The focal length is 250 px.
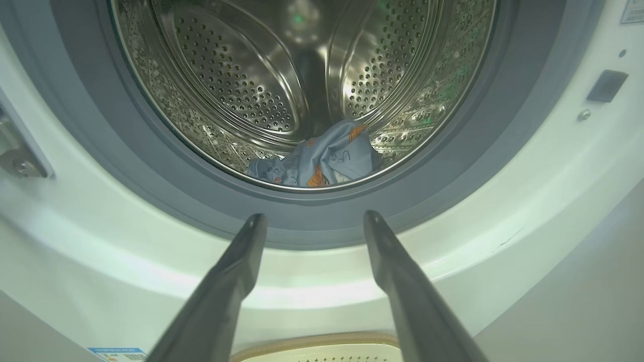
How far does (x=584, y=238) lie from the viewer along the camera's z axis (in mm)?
232

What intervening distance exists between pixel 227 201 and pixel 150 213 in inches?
2.29

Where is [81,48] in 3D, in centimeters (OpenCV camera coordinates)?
(-13.3, -7.2, 12.8)

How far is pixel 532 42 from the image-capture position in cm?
14.5

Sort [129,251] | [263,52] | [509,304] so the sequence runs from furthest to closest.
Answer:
[263,52]
[509,304]
[129,251]

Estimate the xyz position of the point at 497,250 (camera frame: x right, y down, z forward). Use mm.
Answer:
(170, 71, 229)

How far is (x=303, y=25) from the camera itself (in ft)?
1.389

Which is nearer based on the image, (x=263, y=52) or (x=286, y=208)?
(x=286, y=208)

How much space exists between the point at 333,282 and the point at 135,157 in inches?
8.47

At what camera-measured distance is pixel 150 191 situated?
0.571ft

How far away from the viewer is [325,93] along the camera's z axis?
0.494 meters

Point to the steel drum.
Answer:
[242, 75]

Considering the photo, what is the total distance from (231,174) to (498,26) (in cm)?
25.9

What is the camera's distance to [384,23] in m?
0.426

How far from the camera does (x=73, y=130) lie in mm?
138

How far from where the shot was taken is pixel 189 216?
0.633ft

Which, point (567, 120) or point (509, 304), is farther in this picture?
point (509, 304)

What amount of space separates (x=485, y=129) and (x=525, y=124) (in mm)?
25
